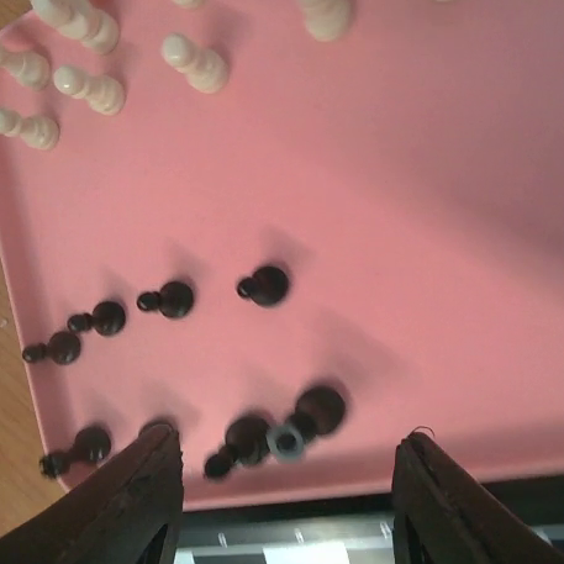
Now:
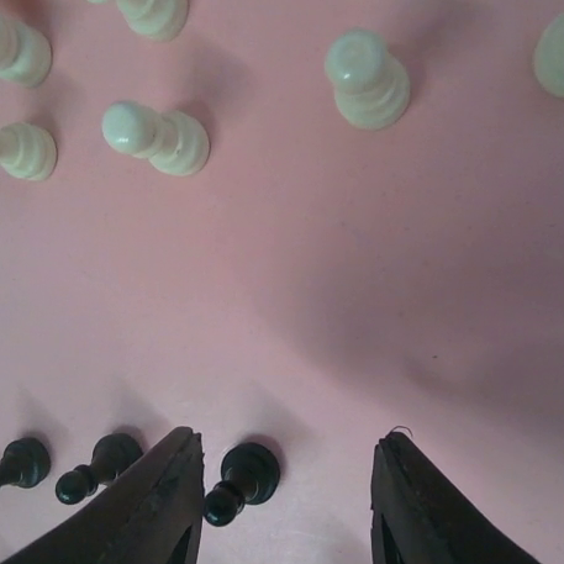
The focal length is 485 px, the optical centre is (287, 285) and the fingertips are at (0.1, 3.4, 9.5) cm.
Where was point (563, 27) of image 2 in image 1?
out of view
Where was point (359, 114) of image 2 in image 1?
[320, 27]
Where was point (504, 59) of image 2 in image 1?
out of view
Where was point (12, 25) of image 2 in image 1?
[96, 10]
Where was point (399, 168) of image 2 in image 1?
[349, 61]
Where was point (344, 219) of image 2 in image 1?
[318, 99]
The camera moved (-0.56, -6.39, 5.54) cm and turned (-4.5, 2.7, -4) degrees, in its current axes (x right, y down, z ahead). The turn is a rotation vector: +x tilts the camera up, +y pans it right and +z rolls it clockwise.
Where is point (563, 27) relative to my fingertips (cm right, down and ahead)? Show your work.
In image 1: out of view, so can't triangulate
Depth by eye ≈ 8.5 cm
Right of the camera = (x − centre x) × depth / focal length = (563 − 287) × 8.5 / 485 = 4.8 cm
Down from the camera = (y − centre y) × depth / focal length = (27 − 285) × 8.5 / 485 = -4.5 cm
Offset = (right, down, depth) − fingertips = (4.8, -4.5, 8.5) − (0.1, 3.4, 9.5) = (4.7, -7.9, -1.0) cm
Between the fingers? no
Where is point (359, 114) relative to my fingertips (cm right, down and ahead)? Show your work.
In image 1: (320, 27)
Lens distortion: small
Corrected for the turn = (320, 27) rotated by (4.5, -2.7, 4) degrees = (318, -21)
Parallax in y = -21 − 114 = -135 px
Pixels from centre = -21 − 285 = -306 px
Depth = (focal length × move down − pixels from centre × move ahead) / parallax = (485 × (-6.39) − (-306) × 5.54) / (-135) = (-3099.15 − (-1695.24)) / (-135) = -1403.91 / (-135) = 10.4 cm
Right of the camera = (x − centre x) × depth / focal length = (359 − 287) × 10.4 / 485 = 1.5 cm
Down from the camera = (y − centre y) × depth / focal length = (114 − 285) × 10.4 / 485 = -3.7 cm
Offset = (right, down, depth) − fingertips = (1.5, -3.7, 10.4) − (0.1, 3.4, 9.5) = (1.4, -7.1, 0.9) cm
Between the fingers? no
